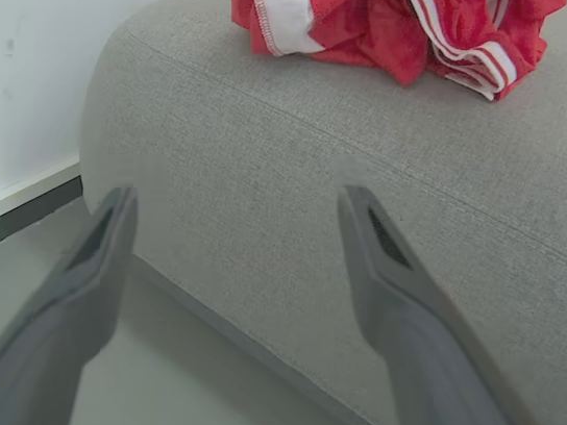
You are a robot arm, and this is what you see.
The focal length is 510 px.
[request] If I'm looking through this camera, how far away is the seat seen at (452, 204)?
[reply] 35.4cm
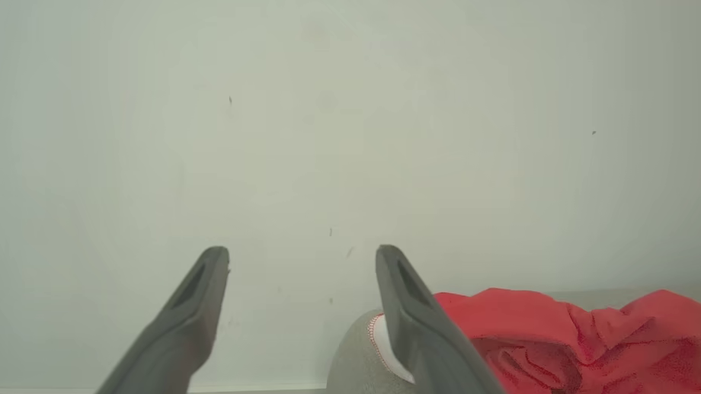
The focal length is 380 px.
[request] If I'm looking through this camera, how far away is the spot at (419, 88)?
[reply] 56.6cm
